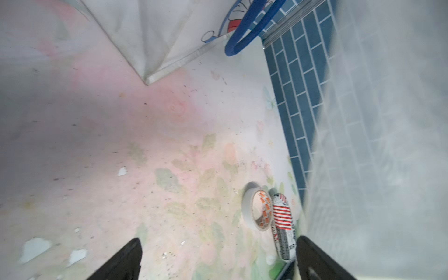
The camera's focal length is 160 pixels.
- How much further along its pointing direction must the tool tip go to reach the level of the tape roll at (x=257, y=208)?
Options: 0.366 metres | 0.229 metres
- 0.229 metres
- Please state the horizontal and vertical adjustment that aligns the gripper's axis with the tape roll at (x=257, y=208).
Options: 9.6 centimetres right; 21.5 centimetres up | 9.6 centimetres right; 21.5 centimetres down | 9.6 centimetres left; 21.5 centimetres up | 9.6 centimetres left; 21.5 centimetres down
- 9.6 centimetres right; 21.5 centimetres down
